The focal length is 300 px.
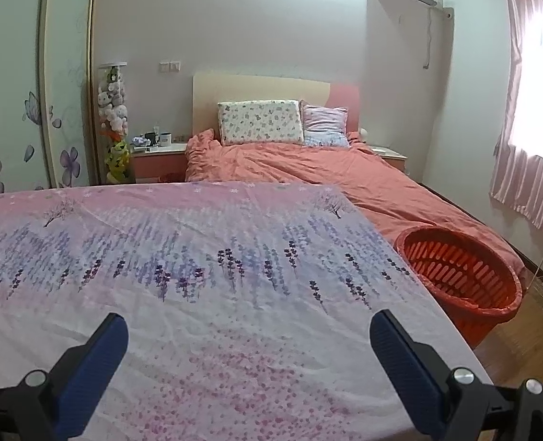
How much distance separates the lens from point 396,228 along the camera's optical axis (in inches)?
43.77

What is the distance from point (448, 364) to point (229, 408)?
0.226 metres

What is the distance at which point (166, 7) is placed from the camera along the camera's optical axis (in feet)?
5.905

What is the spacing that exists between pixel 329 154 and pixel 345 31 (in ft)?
4.185

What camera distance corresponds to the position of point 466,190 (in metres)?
2.493

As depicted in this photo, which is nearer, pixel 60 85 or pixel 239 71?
pixel 60 85

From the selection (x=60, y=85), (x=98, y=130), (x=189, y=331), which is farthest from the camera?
(x=98, y=130)

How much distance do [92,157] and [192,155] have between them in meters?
1.023

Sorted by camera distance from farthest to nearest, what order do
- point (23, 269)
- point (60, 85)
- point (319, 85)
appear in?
point (319, 85) > point (60, 85) > point (23, 269)

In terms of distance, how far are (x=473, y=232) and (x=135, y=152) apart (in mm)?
2183

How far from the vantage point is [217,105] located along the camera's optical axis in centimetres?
216.6

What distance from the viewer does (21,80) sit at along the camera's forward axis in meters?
0.955

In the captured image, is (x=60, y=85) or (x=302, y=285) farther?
(x=60, y=85)

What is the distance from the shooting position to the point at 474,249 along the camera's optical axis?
51.9 centimetres

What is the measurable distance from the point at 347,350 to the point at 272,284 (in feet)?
0.407

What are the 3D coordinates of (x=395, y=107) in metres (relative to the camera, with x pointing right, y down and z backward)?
(1.271, -1.151, -2.659)

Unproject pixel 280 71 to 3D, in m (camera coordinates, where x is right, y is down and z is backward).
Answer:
(0.090, -1.264, -2.274)

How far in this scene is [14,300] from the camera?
0.821ft

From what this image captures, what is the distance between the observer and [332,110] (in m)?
2.385

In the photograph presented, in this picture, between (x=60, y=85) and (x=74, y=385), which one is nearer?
(x=74, y=385)

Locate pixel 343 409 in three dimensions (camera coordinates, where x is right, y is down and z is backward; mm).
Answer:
(63, 153, -202)

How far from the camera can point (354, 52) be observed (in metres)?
2.334

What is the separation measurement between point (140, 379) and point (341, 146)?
2325 millimetres
